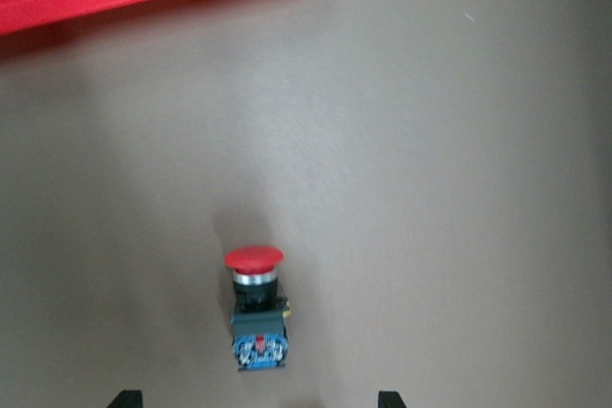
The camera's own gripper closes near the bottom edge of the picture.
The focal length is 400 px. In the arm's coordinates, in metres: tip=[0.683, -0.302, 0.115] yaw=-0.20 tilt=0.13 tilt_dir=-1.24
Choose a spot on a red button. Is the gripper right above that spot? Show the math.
Red button: pixel (257, 306)
Going straight down, the gripper lands at: (261, 318)
Error right in the image: about -0.002 m
Error up in the image: about 0.007 m
Image right, in the arm's axes = (cos(yaw), sin(yaw)) = (cos(-0.20), sin(-0.20)) = (0.980, -0.199)
Image up, in the arm's axes = (-sin(yaw), cos(yaw)) = (0.199, 0.980)
Move = error right * image right + error up * image up = -0.002 * (0.980, -0.199) + 0.007 * (0.199, 0.980) = (-0.001, 0.007) m
New position = tip + move = (0.683, -0.302) + (-0.001, 0.007) = (0.682, -0.295) m
Distance to move = sqrt((-0.001)^2 + 0.007^2) = 0.007 m
Lined up (within 0.02 m)? 0.007 < 0.02, so yes
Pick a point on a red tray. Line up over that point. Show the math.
Red tray: pixel (37, 16)
Going straight down, the gripper lands at: (261, 318)
Error right in the image: about -0.116 m
Error up in the image: about 0.179 m
Image right, in the arm's axes = (cos(yaw), sin(yaw)) = (cos(-0.20), sin(-0.20)) = (0.980, -0.199)
Image up, in the arm's axes = (-sin(yaw), cos(yaw)) = (0.199, 0.980)
Move = error right * image right + error up * image up = -0.116 * (0.980, -0.199) + 0.179 * (0.199, 0.980) = (-0.078, 0.199) m
New position = tip + move = (0.683, -0.302) + (-0.078, 0.199) = (0.605, -0.103) m
Distance to move = sqrt((-0.078)^2 + 0.199^2) = 0.214 m
Lined up before moving (within 0.02 m)? 0.214 >= 0.02, so no
